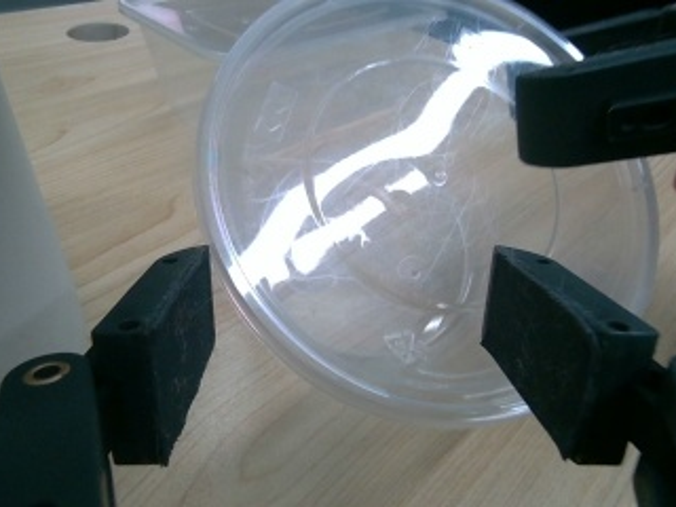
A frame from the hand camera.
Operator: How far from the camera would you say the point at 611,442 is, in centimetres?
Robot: Roughly 7.2 centimetres.
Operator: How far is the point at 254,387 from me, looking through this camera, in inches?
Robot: Roughly 5.9 inches.
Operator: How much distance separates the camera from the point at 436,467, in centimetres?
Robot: Roughly 13.9 centimetres.
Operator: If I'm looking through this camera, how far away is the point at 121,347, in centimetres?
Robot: Roughly 6.5 centimetres.
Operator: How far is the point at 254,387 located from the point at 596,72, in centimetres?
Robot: Roughly 12.9 centimetres.
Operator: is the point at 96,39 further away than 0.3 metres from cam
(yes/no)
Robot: Yes.
